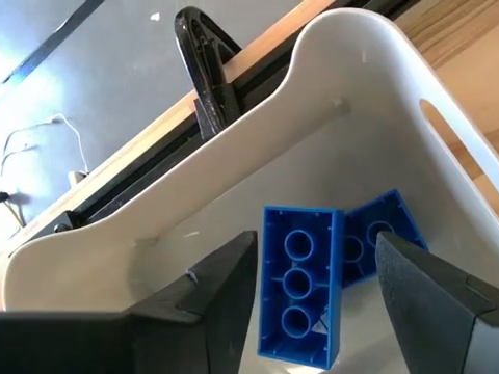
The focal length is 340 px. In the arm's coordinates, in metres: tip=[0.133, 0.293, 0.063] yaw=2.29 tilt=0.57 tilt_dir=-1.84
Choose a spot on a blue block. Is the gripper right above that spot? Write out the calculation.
Blue block: at (299, 286)
Going straight down, the gripper lands at: (341, 244)
Gap right in the image ≈ -0.019 m
Gap up in the image ≈ -0.018 m
Image right, in the arm's axes = (cos(yaw), sin(yaw)) = (cos(2.29), sin(2.29)) = (-0.659, 0.752)
Image up, in the arm's axes = (-sin(yaw), cos(yaw)) = (-0.752, -0.659)
Move = gap right × image right + gap up × image up = -0.019 × (-0.659, 0.752) + (-0.018) × (-0.752, -0.659) = (0.026, -0.002) m
New position = tip + move = (0.133, 0.293) + (0.026, -0.002) = (0.159, 0.291) m
Distance to move = √(0.026² + (-0.002)²) = 0.026 m
Lined up (within 0.02 m)? 0.026 ≥ 0.02, so no
